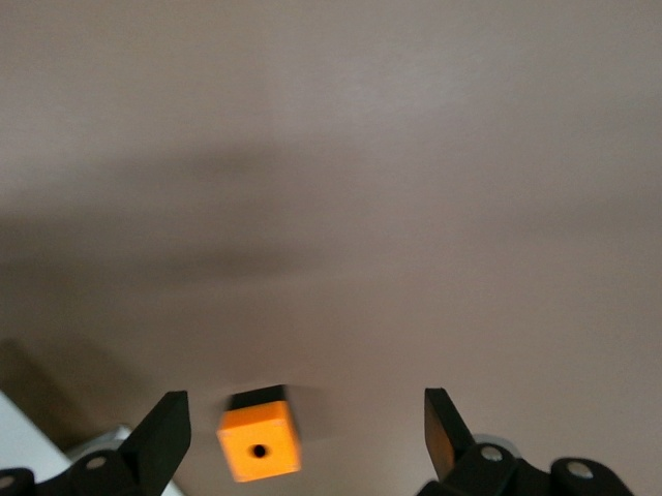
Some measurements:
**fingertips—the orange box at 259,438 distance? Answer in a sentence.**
The gap from the gripper tips to the orange box at 259,438 is around 33.8 centimetres.

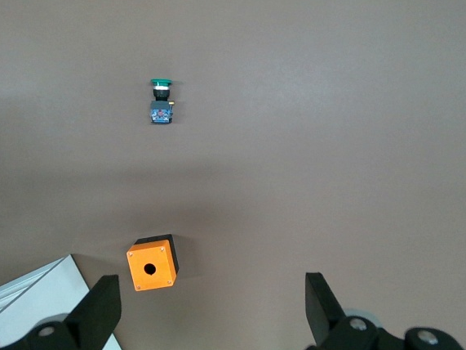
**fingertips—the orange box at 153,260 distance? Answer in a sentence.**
The gap from the gripper tips to the orange box at 153,260 is around 44.6 centimetres.

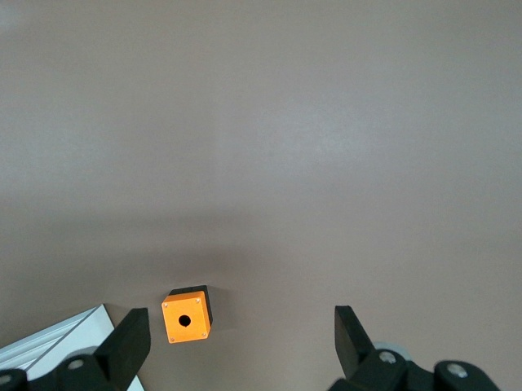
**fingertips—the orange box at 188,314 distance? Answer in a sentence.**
The gap from the gripper tips to the orange box at 188,314 is around 44.7 centimetres.

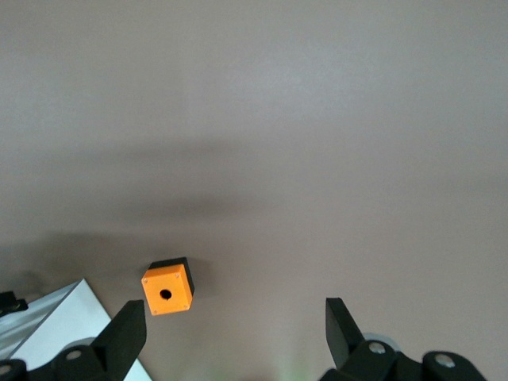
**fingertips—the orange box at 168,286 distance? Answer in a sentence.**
The gap from the gripper tips to the orange box at 168,286 is around 43.3 centimetres.

